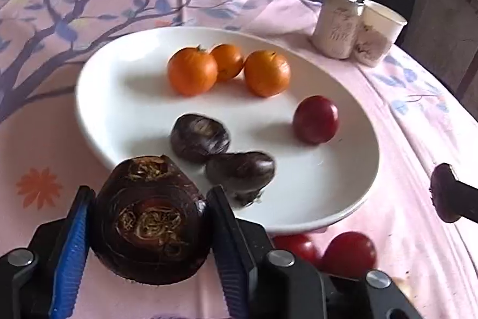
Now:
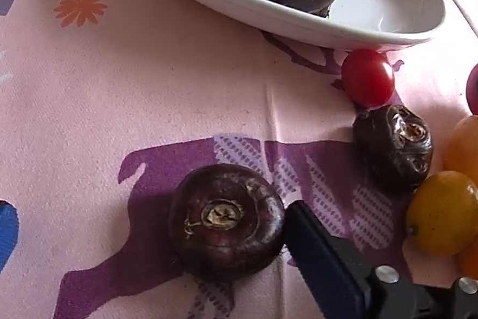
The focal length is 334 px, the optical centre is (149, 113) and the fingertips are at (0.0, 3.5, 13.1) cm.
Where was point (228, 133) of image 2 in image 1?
[164, 314]
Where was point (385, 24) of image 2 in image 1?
[319, 195]
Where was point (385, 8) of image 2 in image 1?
[322, 163]
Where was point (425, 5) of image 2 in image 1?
[362, 153]
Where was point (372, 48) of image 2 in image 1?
[302, 234]
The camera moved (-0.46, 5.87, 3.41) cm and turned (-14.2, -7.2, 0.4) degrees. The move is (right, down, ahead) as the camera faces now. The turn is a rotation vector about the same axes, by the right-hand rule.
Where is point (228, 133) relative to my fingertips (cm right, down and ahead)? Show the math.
In image 1: (164, 314)
Lens distortion: too large to triangulate
Depth ≈ 14.2 cm
Right of the camera = (x − centre x) × depth ÷ focal length = (228 − 149) × 14.2 ÷ 334 = 3.4 cm
Down from the camera = (y − centre y) × depth ÷ focal length = (133 − 113) × 14.2 ÷ 334 = 0.9 cm
Offset = (right, down, depth) − fingertips = (3.4, 0.9, 14.2) − (0.0, 3.5, 13.1) = (3.4, -2.6, 1.1) cm
Is that point where the fingertips would close? no
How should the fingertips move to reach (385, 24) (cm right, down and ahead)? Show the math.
In image 1: (319, 195)
Lens distortion: too large to triangulate
Depth ≈ 18.3 cm
Right of the camera ≈ 16.4 cm
Down from the camera ≈ -6.2 cm
Offset = (right, down, depth) − fingertips = (16.4, -6.2, 18.3) − (0.0, 3.5, 13.1) = (16.4, -9.7, 5.2) cm
Is that point where the fingertips would close? no
